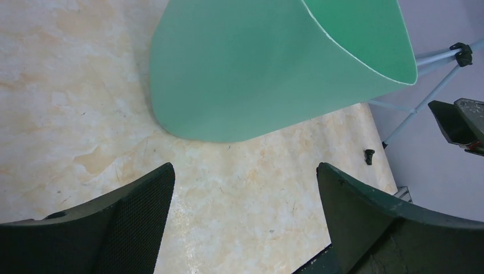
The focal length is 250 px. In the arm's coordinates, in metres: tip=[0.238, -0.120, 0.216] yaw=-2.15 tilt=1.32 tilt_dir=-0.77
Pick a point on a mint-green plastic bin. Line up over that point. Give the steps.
Mint-green plastic bin: at (262, 63)
Going straight down, the gripper lands at: (146, 203)
Error right in the image ≈ 0.010 m
Error up in the image ≈ 0.081 m
Image right, in the arm's axes = (cos(yaw), sin(yaw)) = (cos(-2.15), sin(-2.15)) = (-0.547, -0.837)
Image up, in the arm's axes = (-sin(yaw), cos(yaw)) = (0.837, -0.547)
Move = error right × image right + error up × image up = 0.010 × (-0.547, -0.837) + 0.081 × (0.837, -0.547) = (0.062, -0.053) m
Goal = tip + move = (0.238, -0.120) + (0.062, -0.053) = (0.300, -0.173) m
Length of the move = √(0.062² + (-0.053)²) = 0.082 m
Lined up to begin with (within 0.02 m)? 0.082 ≥ 0.02, so no
